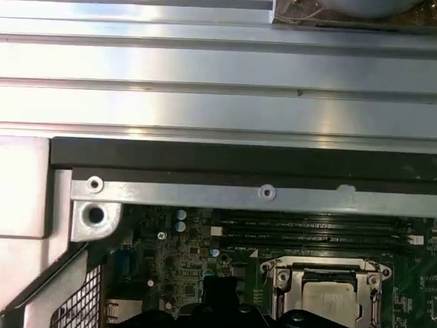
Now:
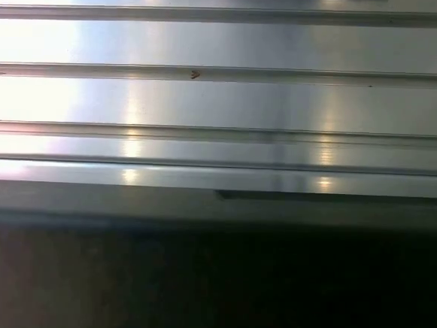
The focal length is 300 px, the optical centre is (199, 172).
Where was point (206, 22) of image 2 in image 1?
[312, 55]
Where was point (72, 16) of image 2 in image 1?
[210, 47]
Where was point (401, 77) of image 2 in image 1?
out of view
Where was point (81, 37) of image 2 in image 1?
[217, 63]
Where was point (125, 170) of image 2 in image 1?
hidden
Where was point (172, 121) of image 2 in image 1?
[287, 128]
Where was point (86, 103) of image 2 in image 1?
[221, 113]
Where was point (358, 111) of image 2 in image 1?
[423, 122]
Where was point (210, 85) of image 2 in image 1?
[314, 101]
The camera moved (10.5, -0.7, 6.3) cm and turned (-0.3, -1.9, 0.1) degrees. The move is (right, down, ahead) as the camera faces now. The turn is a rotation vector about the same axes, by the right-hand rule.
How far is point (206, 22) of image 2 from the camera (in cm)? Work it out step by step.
In image 1: (312, 55)
Lens distortion: small
Corrected for the turn = (312, 55) rotated by (0.3, 1.9, -0.1) degrees = (324, 51)
Parallax in x = 324 - 206 = 118 px
Pixels from centre = 324 - 199 = 125 px
Depth = (focal length × move right - pixels from centre × move ahead) / parallax = (300 × 10.5 - 125 × 6.3) / 118 = (3150 - 787.5) / 118 = 2362.5 / 118 = 20.0 cm
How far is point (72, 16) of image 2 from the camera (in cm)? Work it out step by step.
In image 1: (210, 47)
Lens distortion: small
Corrected for the turn = (210, 47) rotated by (0.3, 1.9, -0.1) degrees = (220, 45)
Parallax in x = 220 - 72 = 148 px
Pixels from centre = 220 - 199 = 21 px
Depth = (focal length × move right - pixels from centre × move ahead) / parallax = (300 × 10.5 - 21 × 6.3) / 148 = (3150 - 132.3) / 148 = 3017.7 / 148 = 20.4 cm
